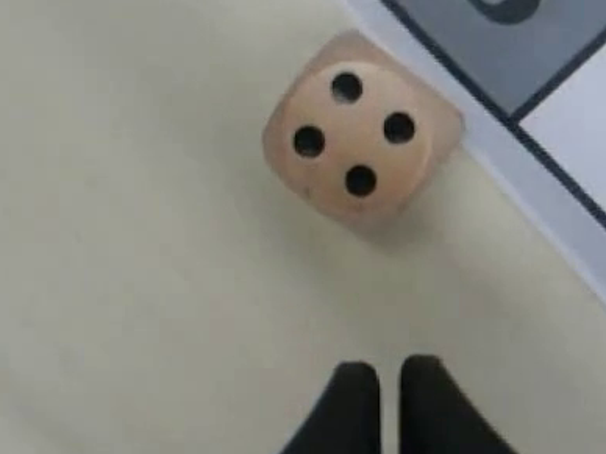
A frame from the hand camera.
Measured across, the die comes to 3 cm.
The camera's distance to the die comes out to 14 cm.
